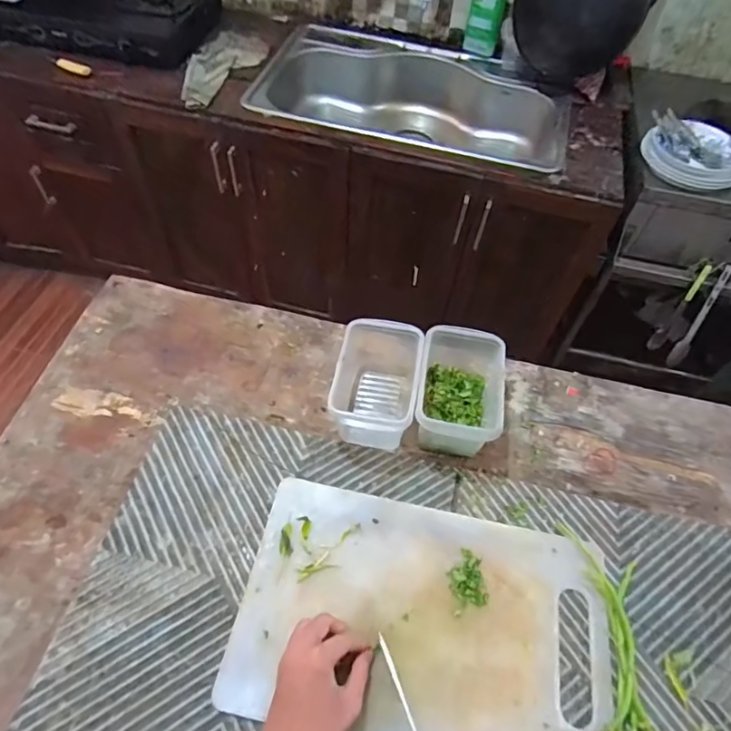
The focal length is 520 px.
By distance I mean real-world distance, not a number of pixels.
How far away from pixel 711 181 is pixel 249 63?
1.231 m

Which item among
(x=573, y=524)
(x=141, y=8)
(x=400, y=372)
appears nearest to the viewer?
(x=573, y=524)

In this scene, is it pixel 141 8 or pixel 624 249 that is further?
pixel 141 8

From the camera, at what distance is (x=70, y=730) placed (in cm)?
50.0

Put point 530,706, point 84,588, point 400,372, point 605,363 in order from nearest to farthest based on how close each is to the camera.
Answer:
point 530,706, point 84,588, point 400,372, point 605,363

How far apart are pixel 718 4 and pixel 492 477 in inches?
57.21

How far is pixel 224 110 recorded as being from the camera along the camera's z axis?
1.327 meters

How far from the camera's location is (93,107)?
4.544 ft

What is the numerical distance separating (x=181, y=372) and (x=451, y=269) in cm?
91.7

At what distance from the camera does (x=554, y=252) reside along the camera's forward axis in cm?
130.5

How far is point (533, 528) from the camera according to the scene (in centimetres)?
63.2

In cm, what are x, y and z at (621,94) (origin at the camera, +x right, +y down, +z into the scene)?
(68.0, -71.9, 137.1)

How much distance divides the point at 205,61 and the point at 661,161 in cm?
122.4

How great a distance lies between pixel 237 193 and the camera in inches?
59.03

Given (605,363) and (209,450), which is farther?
(605,363)

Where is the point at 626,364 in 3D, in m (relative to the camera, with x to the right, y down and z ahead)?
(0.907, -0.005, 1.797)

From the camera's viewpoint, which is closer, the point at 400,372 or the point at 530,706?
the point at 530,706

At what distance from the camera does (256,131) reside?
1336mm

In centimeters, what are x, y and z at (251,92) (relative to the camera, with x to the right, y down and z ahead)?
(-30.5, -73.2, 138.2)

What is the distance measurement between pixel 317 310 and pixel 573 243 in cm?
78.4

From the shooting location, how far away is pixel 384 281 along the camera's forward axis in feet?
5.170

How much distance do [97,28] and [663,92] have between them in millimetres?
1669

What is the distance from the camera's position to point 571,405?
742mm
